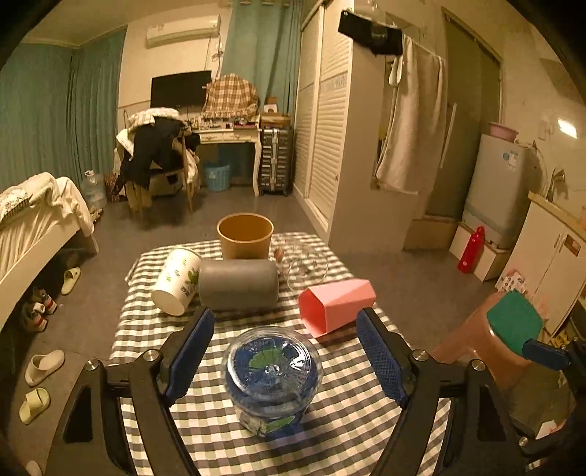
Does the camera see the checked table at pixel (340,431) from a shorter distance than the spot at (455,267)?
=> Yes.
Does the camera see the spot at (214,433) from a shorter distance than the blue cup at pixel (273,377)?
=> No.
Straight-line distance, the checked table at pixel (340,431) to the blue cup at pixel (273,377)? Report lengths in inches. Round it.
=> 5
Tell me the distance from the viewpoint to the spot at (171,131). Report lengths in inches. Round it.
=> 48
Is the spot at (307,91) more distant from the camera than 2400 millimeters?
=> No.
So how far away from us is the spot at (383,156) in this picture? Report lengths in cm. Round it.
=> 112
